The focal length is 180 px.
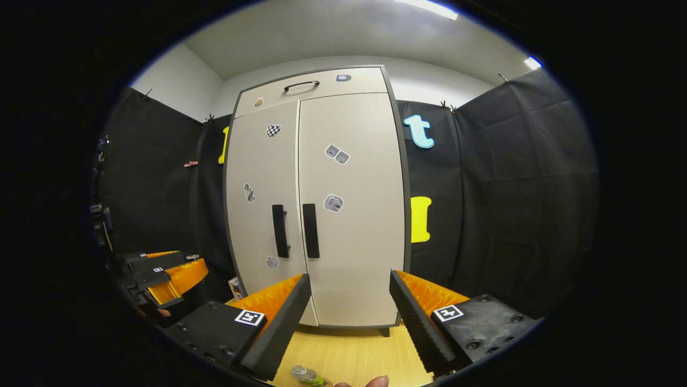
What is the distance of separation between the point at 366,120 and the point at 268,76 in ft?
4.640

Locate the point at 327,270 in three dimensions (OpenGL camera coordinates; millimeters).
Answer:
(-41, -205, -392)

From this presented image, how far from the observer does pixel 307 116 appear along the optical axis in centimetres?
41.2

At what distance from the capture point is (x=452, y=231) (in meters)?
0.965

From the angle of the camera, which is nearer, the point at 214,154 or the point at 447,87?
the point at 214,154

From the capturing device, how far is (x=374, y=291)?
38.8cm

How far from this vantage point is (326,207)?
0.394 metres

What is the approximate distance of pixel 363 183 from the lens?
15.16 inches

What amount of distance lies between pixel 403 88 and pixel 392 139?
117.0cm

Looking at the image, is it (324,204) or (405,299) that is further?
(324,204)

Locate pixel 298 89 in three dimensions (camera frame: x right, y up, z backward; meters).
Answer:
(-0.146, 0.392, -0.437)

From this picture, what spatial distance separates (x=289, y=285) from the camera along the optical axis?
11.9 cm

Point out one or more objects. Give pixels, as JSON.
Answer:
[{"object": "bottle", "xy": [308, 375]}]

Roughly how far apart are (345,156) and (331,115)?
5.47 inches

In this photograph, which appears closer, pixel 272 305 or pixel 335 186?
pixel 272 305

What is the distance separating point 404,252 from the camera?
0.378 meters

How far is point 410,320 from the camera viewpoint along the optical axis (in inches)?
2.97

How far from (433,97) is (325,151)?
4.418 feet
